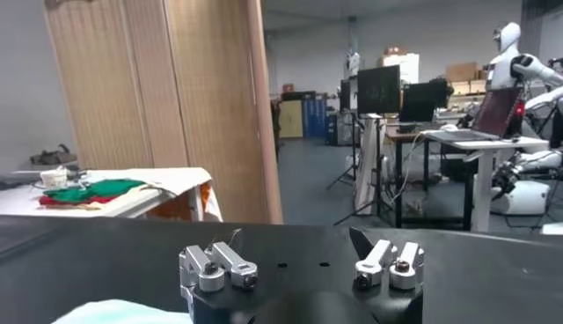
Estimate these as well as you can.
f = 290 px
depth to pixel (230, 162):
1.99 metres
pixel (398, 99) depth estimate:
1.94 metres
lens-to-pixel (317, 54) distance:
6.74 metres
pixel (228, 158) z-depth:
1.98 metres
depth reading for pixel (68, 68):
2.13 metres
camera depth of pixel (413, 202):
2.71 metres
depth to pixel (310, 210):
2.87 metres
